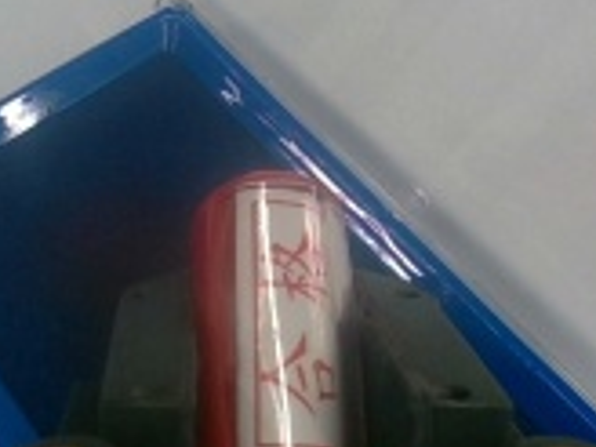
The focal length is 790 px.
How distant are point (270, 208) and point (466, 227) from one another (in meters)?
0.082

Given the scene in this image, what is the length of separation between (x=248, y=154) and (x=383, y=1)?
0.226 feet

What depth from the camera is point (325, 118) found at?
18.2 cm

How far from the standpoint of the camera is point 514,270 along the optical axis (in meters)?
0.168

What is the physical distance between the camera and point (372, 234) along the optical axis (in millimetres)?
147

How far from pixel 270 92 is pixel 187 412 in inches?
3.86

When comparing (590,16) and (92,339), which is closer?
(92,339)

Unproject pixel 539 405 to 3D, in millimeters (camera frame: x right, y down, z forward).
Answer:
(40, 30, 134)

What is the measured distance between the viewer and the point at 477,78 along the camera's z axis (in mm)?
193

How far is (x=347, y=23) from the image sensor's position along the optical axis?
19.7cm

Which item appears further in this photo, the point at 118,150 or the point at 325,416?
the point at 118,150

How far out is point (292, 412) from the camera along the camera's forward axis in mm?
84

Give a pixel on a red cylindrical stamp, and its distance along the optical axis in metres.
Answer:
(274, 354), 0.087 metres

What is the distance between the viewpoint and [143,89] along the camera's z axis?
0.160m

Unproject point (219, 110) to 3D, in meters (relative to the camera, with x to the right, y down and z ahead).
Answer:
(-0.016, -0.022, 0.159)

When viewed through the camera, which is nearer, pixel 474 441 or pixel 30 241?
pixel 474 441

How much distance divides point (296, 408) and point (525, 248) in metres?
0.100

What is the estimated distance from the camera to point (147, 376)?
0.258 feet
